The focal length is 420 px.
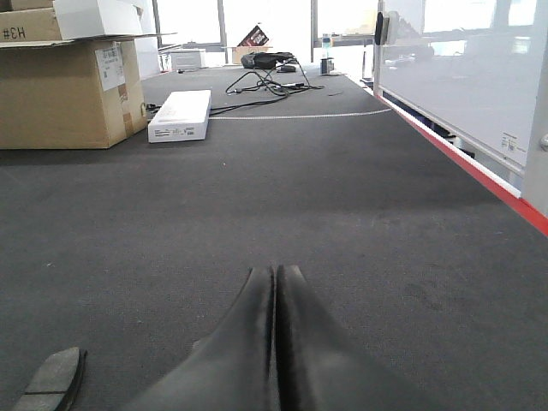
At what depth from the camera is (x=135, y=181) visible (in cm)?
80.0

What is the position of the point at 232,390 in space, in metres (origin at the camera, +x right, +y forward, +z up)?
(-0.006, 0.063, -0.029)

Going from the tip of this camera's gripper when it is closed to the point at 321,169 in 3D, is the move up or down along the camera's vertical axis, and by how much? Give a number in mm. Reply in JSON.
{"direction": "up", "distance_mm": 72}

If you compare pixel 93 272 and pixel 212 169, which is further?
pixel 212 169

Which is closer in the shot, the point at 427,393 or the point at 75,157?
the point at 427,393

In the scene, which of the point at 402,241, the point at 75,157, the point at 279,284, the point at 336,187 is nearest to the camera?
the point at 279,284

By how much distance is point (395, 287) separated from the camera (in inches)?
17.51

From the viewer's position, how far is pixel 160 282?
47.3 centimetres

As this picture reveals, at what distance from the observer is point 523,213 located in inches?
23.48

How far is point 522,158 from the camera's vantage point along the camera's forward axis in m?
0.670

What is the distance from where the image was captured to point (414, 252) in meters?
0.511

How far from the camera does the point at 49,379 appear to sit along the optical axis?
0.334 m

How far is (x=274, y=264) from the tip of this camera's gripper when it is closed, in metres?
0.384

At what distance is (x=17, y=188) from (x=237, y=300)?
0.833 meters

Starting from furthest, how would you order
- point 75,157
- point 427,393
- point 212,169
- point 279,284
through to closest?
point 75,157 → point 212,169 → point 427,393 → point 279,284

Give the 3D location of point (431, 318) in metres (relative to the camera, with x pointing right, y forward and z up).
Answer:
(0.147, 0.397, -0.118)

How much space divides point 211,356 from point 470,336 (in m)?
0.363

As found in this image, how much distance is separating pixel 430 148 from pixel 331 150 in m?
0.210

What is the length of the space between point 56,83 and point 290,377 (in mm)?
1050

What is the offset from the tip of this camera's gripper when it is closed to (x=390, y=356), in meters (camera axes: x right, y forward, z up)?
(0.097, 0.234, -0.107)

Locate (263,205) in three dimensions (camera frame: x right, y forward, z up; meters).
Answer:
(-0.016, 0.671, -0.021)

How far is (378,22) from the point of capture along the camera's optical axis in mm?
1579

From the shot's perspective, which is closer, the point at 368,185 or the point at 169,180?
the point at 368,185

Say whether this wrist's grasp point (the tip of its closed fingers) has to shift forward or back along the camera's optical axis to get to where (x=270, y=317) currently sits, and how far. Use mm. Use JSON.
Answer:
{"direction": "back", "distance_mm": 21}

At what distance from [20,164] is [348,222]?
0.749 metres

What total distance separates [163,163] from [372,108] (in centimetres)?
76.3

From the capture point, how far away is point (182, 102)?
1324mm
